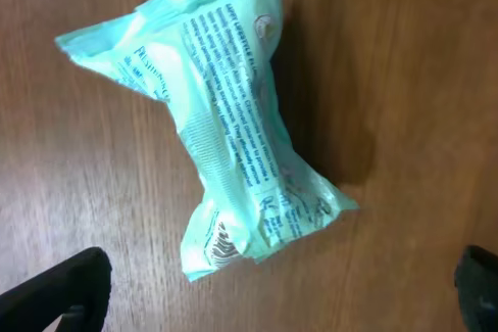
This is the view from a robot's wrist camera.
Input: Determine if the snack bag at pixel (x=187, y=50) is positioned left of the end effector. True or false?
Output: True
Input: How much farther forward along the gripper's pointing direction is the snack bag at pixel (x=187, y=50) than the fingertips? Report lengths in cm.
Output: 3.7
